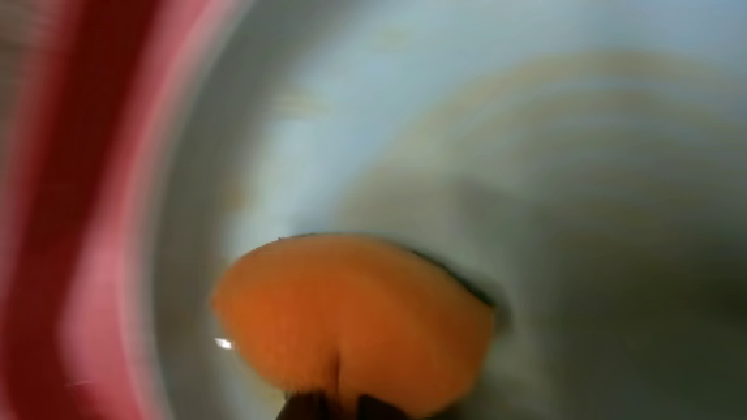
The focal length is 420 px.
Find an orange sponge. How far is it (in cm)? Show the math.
Position in the image: (353, 321)
Endpoints: (322, 389), (383, 241)
Apparent size = √((383 - 322)² + (389 - 241)²) = 160 px
Actual size ≈ 3.4 cm
Distance = focal length · actual size / apparent size = 420 · 3.4 / 160 = 8.9 cm
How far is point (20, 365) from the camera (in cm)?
12.2
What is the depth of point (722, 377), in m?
0.096
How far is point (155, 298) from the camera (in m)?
0.110
